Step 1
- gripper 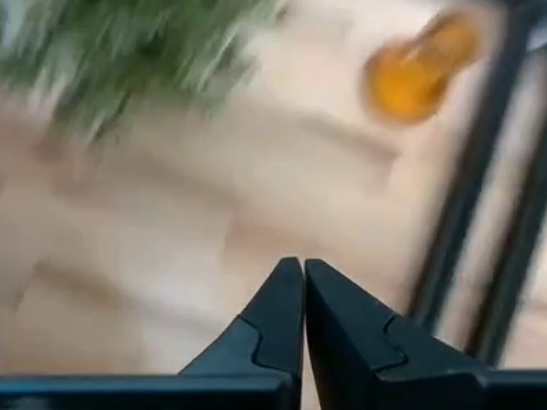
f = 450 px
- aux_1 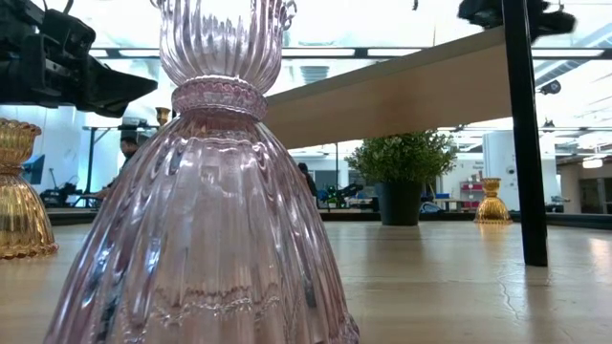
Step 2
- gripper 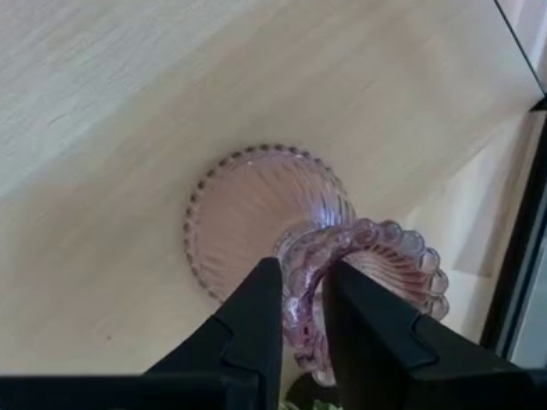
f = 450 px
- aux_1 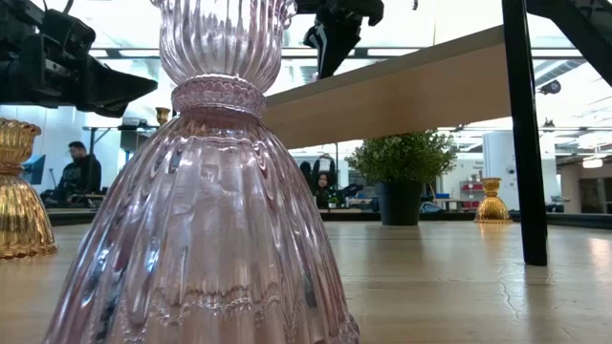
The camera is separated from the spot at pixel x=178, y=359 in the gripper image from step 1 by 34.2 centimeters.
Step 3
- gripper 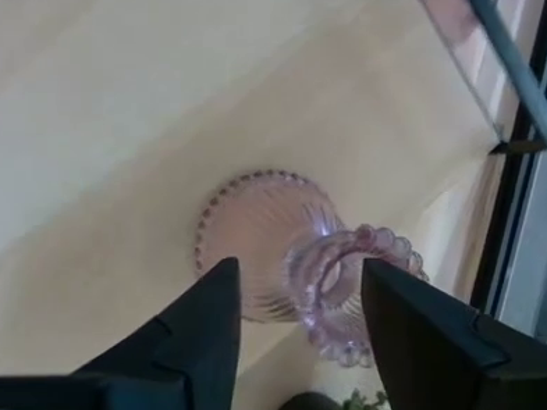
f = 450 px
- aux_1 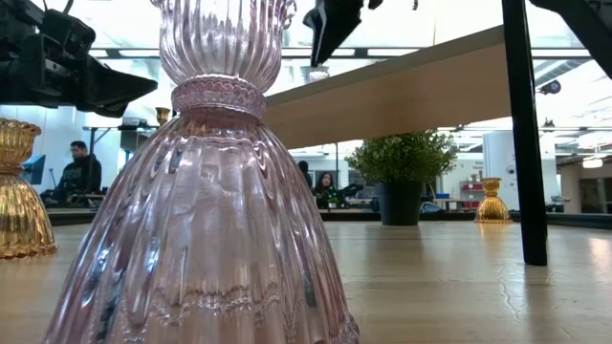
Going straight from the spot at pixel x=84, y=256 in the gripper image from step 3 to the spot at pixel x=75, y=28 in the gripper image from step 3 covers 9.3 centimeters.
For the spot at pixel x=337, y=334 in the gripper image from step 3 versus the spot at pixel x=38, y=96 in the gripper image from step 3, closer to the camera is the spot at pixel x=337, y=334 in the gripper image from step 3.
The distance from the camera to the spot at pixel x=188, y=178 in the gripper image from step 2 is 17.6 centimeters.
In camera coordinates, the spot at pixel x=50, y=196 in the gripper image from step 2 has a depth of 16.5 centimeters.
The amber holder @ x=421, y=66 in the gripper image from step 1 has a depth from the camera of 35.2 centimeters.
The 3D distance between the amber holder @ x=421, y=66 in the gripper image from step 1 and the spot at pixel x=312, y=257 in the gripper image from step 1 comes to 17.1 centimeters.
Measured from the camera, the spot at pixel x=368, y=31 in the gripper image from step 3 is 21.8 centimeters away.
